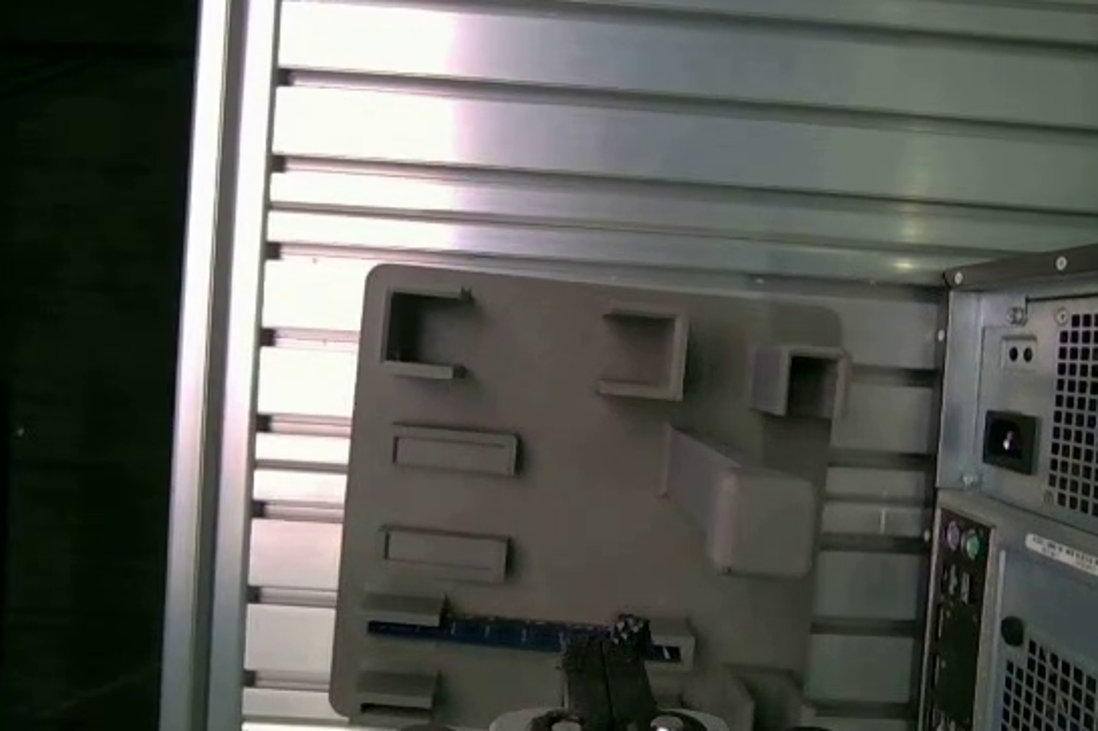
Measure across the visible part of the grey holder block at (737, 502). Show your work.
True span: about 3.0 cm
Endpoints: (713, 563), (752, 465)
Span in the image = sqrt((752 - 713)^2 + (563 - 465)^2) = 105 px
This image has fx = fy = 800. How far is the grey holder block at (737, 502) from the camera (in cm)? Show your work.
Distance = focal length * true span / span in the image = 800 * 3.0 / 105 = 22.9 cm
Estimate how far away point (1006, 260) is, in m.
0.319
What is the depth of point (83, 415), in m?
1.150
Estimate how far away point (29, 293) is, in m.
1.147
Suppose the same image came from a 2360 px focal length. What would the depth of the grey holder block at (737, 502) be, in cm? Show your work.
Distance = focal length * true span / span in the image = 2360 * 3.0 / 105 = 67.4 cm
